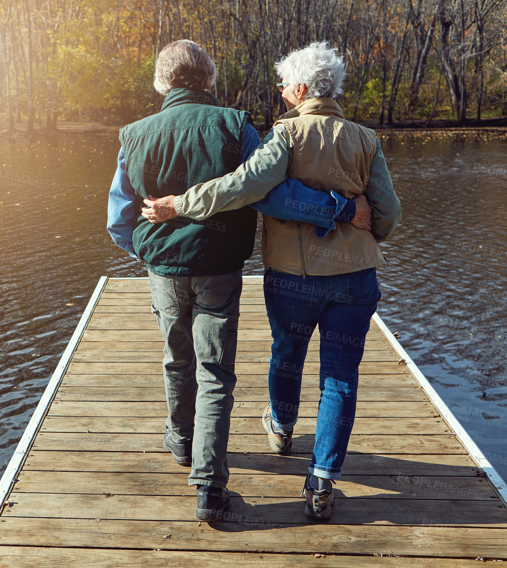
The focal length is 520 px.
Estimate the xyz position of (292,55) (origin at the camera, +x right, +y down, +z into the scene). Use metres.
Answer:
(0.16, -0.92, 2.11)

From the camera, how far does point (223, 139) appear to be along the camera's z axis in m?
2.02

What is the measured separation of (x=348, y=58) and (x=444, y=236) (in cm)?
2762

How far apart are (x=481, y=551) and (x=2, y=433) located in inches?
136

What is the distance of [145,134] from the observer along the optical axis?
82.8 inches

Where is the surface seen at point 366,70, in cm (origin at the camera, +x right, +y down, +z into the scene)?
(689, -1303, 3189)

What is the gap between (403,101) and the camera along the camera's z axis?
32938 millimetres

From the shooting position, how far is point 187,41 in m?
2.15

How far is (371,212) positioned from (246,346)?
2.13 meters

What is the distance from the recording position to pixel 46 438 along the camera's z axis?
2.86 metres

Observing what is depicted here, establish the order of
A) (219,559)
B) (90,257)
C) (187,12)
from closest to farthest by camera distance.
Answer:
1. (219,559)
2. (90,257)
3. (187,12)

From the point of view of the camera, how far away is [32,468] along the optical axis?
2586 millimetres

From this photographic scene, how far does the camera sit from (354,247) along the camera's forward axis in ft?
6.98

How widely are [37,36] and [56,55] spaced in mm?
2487

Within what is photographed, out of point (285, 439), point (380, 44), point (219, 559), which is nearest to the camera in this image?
point (219, 559)

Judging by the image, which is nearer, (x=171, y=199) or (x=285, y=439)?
(x=171, y=199)

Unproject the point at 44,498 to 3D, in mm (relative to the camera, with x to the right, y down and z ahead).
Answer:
(-945, 973, 2369)

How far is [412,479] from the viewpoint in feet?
8.35

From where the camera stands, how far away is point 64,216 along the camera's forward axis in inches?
424

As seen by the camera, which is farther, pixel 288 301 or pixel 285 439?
pixel 285 439

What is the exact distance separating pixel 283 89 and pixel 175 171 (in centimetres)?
60

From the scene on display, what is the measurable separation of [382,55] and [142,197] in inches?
1279

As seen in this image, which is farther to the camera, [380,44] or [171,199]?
[380,44]
